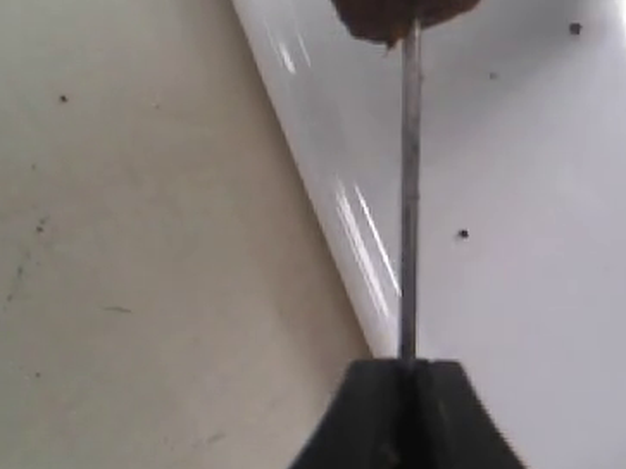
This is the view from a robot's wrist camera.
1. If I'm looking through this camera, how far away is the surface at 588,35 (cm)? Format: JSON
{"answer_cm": 29.3}
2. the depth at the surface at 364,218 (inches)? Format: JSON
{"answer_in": 10.4}
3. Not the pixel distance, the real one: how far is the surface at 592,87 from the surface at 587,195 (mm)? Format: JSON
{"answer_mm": 39}
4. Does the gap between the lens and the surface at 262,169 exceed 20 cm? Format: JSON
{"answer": true}
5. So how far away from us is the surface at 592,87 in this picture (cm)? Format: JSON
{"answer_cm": 29.2}
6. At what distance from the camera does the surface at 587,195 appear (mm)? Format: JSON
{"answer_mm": 290}
